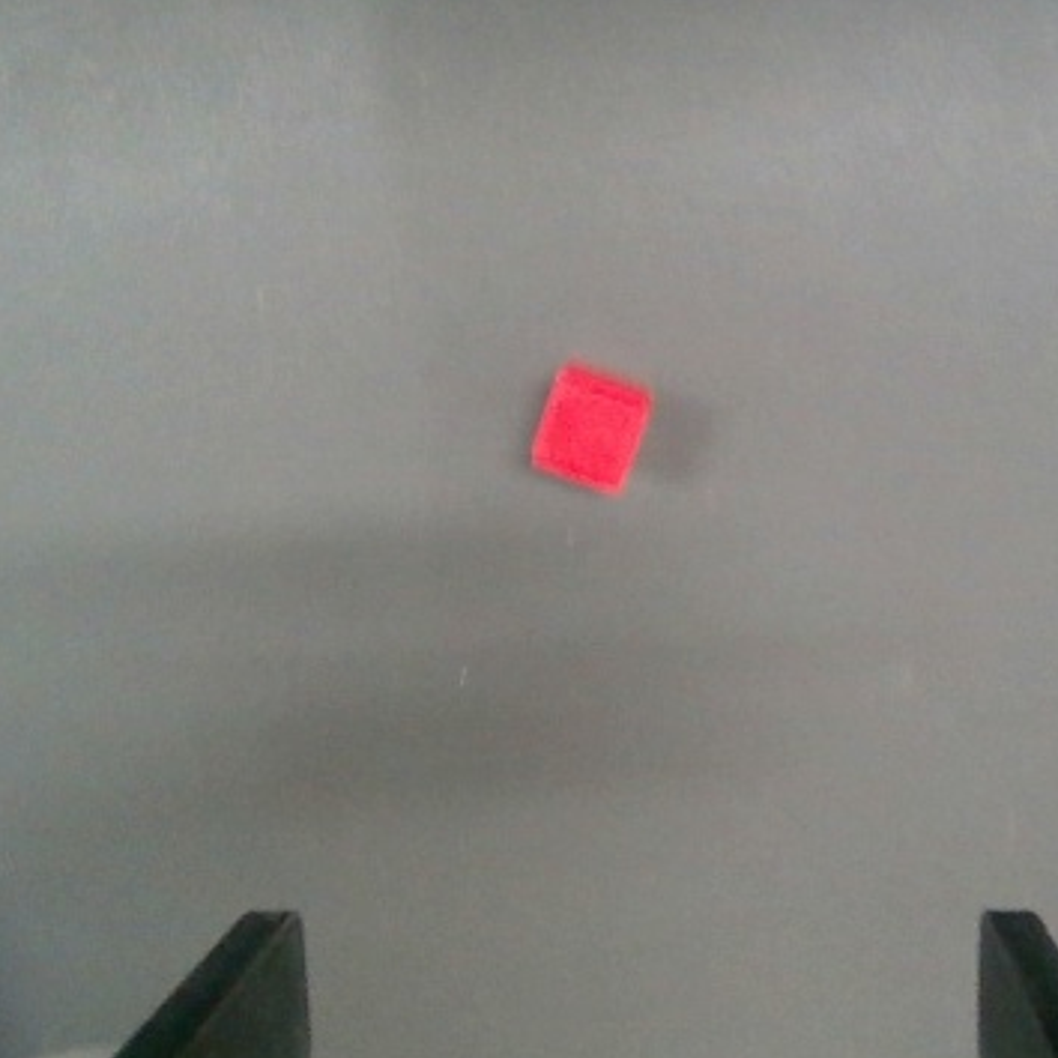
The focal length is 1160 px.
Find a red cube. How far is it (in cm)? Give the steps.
Pixel: (590, 428)
Edge pixels: (573, 483), (609, 375)
Span in the image = √((609 − 573)² + (483 − 375)²) = 114 px
Actual span ≈ 4.5 cm
Depth = focal length × actual span / span in the image = 1160 × 4.5 / 114 = 45.8 cm
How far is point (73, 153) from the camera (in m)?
0.444
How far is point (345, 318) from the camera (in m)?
0.459
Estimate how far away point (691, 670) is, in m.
0.494
